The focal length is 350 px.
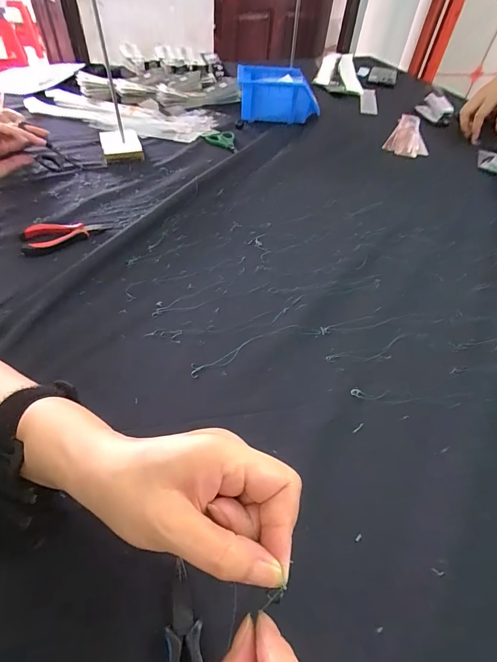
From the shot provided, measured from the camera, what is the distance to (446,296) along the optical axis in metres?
0.458

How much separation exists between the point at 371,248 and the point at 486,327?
0.183 meters

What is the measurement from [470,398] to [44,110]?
978 millimetres

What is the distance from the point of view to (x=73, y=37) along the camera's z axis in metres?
1.923

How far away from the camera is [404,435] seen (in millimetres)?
323

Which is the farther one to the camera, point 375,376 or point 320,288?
point 320,288

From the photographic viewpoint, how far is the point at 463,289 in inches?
18.42

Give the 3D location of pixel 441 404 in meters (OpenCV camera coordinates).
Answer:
(0.189, 0.073, 0.346)

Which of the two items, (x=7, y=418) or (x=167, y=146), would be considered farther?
(x=167, y=146)

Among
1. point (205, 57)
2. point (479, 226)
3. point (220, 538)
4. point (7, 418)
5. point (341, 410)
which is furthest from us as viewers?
point (205, 57)

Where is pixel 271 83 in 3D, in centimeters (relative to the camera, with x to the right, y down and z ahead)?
(4.6, -51.6, 74.8)

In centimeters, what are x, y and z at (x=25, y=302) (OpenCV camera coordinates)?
(-25.0, -3.1, 37.9)

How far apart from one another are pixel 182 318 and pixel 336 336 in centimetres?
17.7

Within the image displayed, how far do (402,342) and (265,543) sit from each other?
30.1 centimetres

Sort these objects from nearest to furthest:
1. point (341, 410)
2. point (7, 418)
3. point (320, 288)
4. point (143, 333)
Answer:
point (7, 418) < point (341, 410) < point (143, 333) < point (320, 288)

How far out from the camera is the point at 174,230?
0.510 meters

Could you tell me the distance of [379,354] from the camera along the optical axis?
1.261ft

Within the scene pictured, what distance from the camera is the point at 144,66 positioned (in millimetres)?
887

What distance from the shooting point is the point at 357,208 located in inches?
22.96

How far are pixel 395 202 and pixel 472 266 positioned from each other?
7.00 inches

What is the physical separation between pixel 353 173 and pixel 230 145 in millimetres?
245

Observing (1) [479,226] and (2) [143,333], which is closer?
(2) [143,333]

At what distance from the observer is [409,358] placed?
385mm
